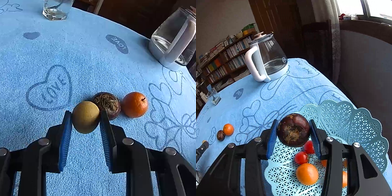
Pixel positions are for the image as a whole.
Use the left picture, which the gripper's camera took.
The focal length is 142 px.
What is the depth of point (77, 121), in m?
0.113
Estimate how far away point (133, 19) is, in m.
1.662
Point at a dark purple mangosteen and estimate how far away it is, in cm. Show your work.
Position in the image: (107, 105)
Endpoints: (97, 93), (119, 113)
Apparent size = sqrt((119 - 97)^2 + (113 - 93)^2) = 30 px
Actual size ≈ 3.9 cm
Distance = focal length * actual size / apparent size = 142 * 3.9 / 30 = 18.5 cm
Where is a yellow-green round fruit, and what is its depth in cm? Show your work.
Position in the image: (85, 119)
Endpoints: (85, 134), (86, 100)
Apparent size = sqrt((86 - 85)^2 + (134 - 100)^2) = 34 px
Actual size ≈ 2.9 cm
Distance = focal length * actual size / apparent size = 142 * 2.9 / 34 = 12.1 cm
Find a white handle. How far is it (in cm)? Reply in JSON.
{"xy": [177, 39], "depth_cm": 29.7}
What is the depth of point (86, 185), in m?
0.115
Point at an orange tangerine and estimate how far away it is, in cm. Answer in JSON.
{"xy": [134, 104], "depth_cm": 18.6}
